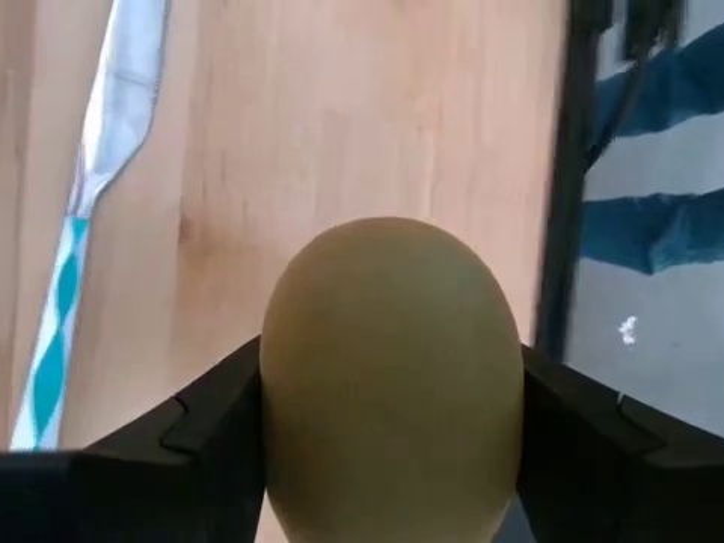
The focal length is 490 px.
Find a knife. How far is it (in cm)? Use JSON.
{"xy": [119, 110], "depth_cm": 15.2}
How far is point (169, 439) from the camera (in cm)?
6.2
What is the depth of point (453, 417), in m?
0.075
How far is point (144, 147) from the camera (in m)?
0.155
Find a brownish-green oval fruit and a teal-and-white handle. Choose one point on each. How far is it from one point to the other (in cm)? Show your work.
Brownish-green oval fruit: pixel (391, 367), depth ~ 7.5 cm
Teal-and-white handle: pixel (42, 398), depth ~ 14.5 cm
Offset in the image plane ~ 9.9 cm
Depth offset = 14.5 - 7.5 = 7.0 cm
Straight-line distance = sqrt(offset in the image plane**2 + depth offset**2) = sqrt(9.9**2 + 7.0**2) = 12.1 cm
